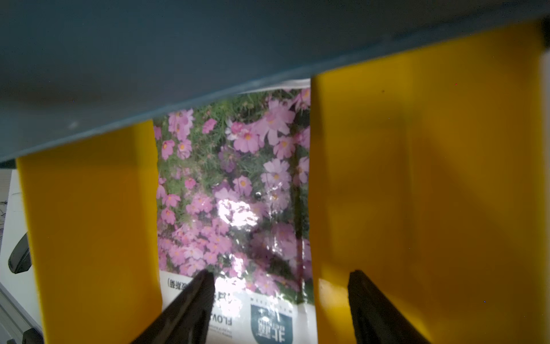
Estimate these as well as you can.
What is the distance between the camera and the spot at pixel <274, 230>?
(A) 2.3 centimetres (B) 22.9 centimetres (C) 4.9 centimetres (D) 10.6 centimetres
(D)
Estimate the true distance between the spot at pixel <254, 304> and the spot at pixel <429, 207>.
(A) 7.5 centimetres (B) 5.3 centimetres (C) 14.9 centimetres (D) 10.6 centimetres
(D)
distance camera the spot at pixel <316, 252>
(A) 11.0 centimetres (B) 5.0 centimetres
(A)
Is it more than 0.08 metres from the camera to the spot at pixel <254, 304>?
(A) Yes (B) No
(A)
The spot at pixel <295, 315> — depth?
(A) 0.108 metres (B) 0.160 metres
(A)
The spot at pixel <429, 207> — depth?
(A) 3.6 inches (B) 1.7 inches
(A)
